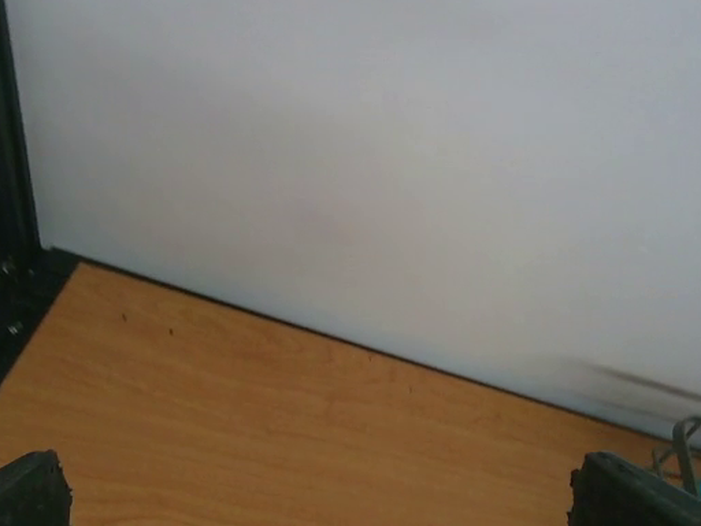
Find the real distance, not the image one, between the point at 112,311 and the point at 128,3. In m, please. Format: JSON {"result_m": 0.239}
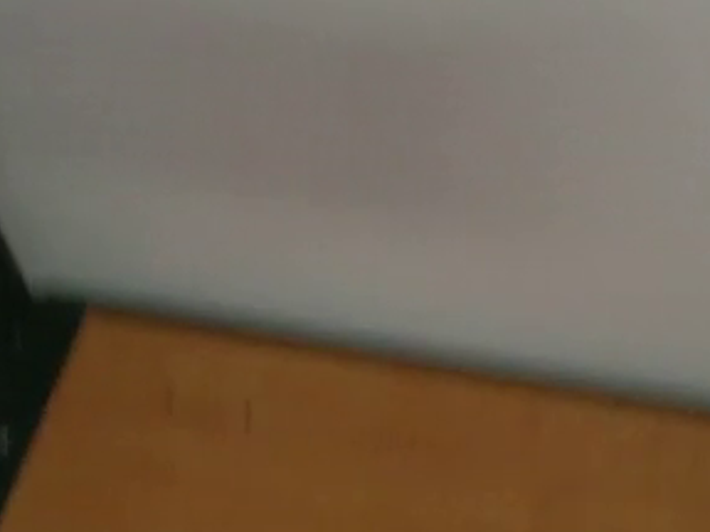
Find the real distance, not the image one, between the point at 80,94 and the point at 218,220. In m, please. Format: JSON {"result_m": 0.087}
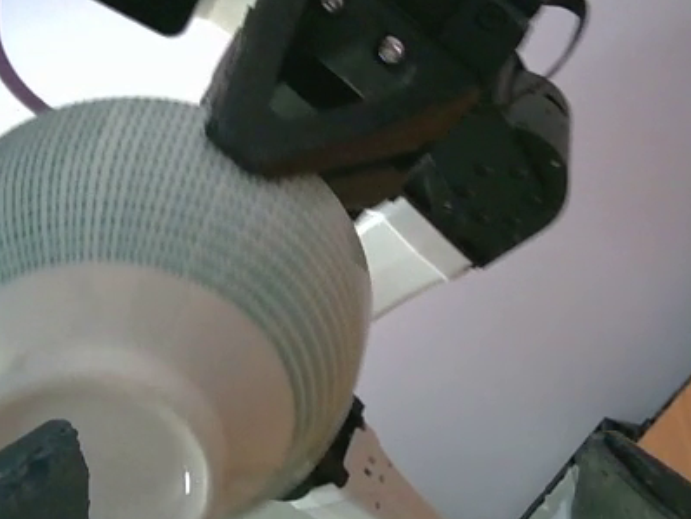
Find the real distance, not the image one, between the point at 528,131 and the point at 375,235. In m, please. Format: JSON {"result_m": 0.090}
